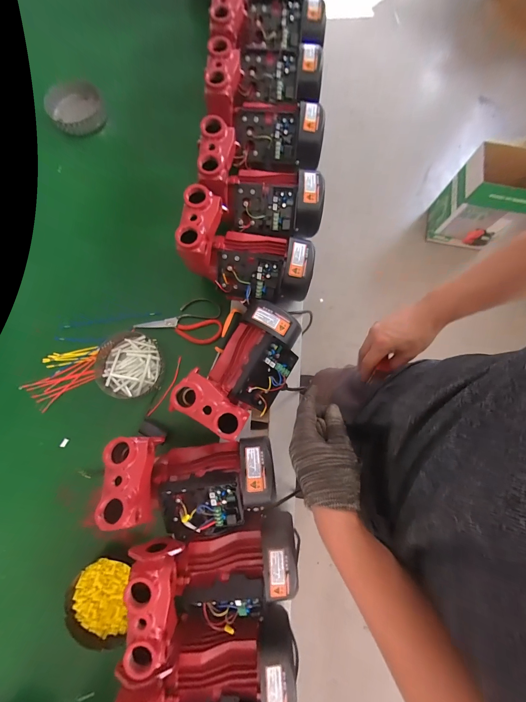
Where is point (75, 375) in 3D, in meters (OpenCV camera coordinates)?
(-0.404, 0.053, 0.594)

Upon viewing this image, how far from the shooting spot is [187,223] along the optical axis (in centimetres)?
44.4

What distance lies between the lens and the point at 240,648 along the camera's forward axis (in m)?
0.439

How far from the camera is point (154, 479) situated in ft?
1.450

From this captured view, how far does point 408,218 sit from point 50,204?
1.616 metres

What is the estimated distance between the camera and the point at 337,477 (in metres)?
0.304

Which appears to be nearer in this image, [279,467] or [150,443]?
[150,443]

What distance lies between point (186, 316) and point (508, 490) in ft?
1.889

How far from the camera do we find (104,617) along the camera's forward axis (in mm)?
493

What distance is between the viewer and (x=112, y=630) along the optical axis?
0.487m

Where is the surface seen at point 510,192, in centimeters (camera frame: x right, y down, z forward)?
(94.4, -60.6, 105.3)

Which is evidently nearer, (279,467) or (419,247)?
(279,467)

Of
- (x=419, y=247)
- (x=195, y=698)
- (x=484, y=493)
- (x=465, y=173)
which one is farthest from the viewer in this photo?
(x=419, y=247)

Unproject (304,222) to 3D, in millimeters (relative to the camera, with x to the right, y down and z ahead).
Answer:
(87, -268, 577)

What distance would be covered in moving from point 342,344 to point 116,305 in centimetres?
100.1

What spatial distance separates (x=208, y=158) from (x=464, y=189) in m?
1.162

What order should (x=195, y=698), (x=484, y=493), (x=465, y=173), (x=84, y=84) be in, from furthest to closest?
(x=465, y=173) → (x=84, y=84) → (x=195, y=698) → (x=484, y=493)

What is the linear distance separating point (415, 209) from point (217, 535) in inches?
67.64

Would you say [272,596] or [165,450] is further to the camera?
[165,450]

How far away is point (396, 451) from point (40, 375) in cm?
86.4

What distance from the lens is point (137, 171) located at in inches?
28.54

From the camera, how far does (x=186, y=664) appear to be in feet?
1.394

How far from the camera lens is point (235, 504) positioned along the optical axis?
1.428ft
